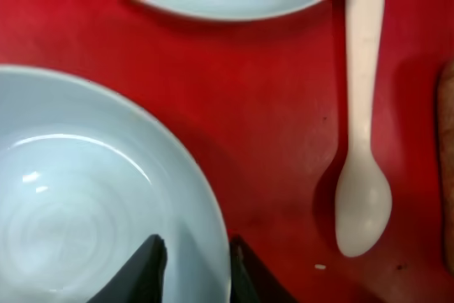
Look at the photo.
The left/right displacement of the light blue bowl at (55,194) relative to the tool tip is 0.06 meters to the left.
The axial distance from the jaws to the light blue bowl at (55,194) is 0.02 meters.
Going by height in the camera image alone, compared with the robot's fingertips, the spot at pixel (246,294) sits lower.
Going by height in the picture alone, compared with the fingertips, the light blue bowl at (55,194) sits higher.
